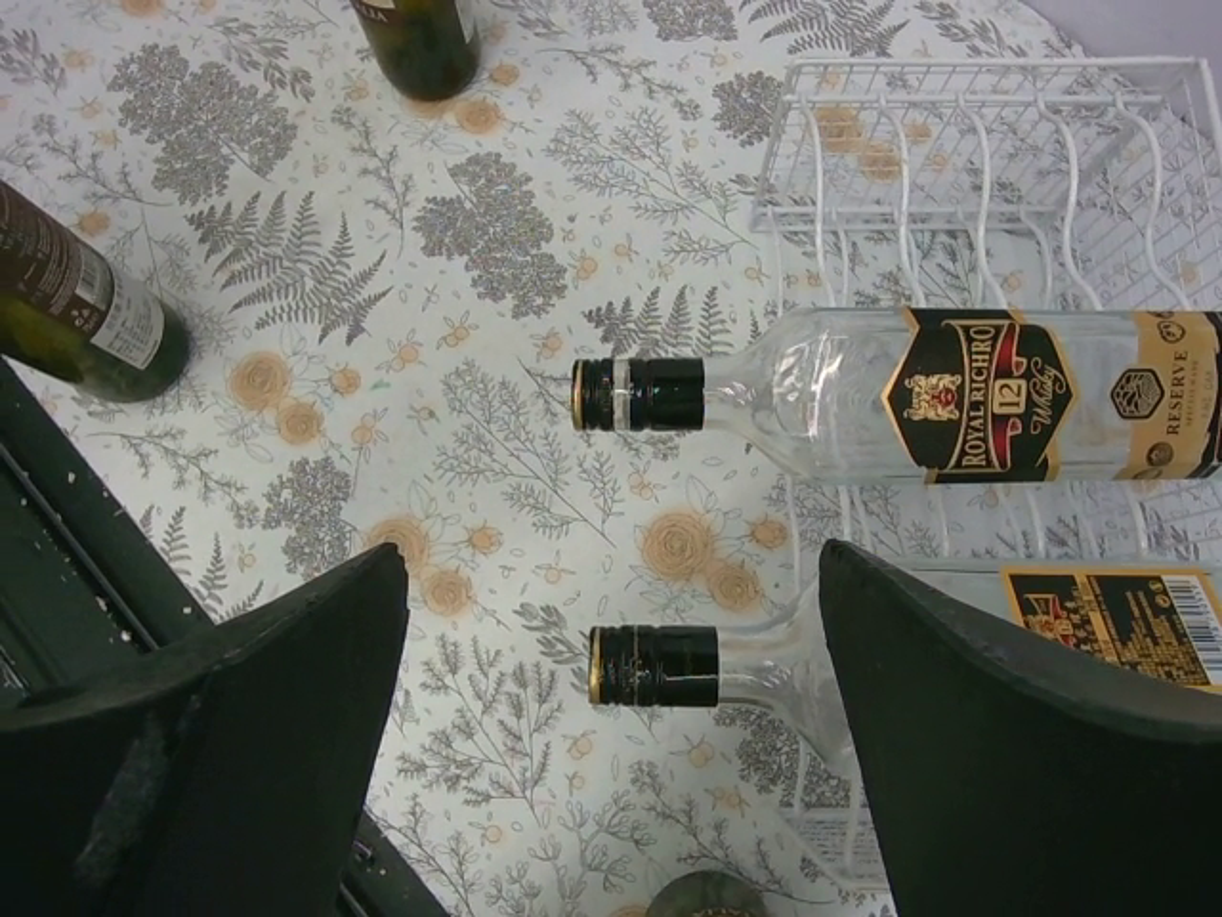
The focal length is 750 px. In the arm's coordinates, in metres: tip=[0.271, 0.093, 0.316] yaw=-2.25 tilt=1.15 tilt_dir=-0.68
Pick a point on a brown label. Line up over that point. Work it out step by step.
Brown label: at (978, 400)
Spot straight below the gripper: (614, 616)
Offset right in the picture: about 0.131 m
Offset up in the picture: about 0.074 m
Picture right, in the arm's axes = (cos(yaw), sin(yaw)) = (cos(-2.25), sin(-2.25)) = (-0.628, -0.778)
Picture up, in the arm's axes = (-sin(yaw), cos(yaw)) = (0.778, -0.628)
Move = offset right * picture right + offset up * picture up = 0.131 * (-0.628, -0.778) + 0.074 * (0.778, -0.628) = (-0.025, -0.148) m
New position = tip + move = (0.271, 0.093) + (-0.025, -0.148) = (0.246, -0.055) m
Distance to move = sqrt((-0.025)^2 + (-0.148)^2) = 0.150 m
Lined up already (within 0.02 m)? 0.150 >= 0.02, so no
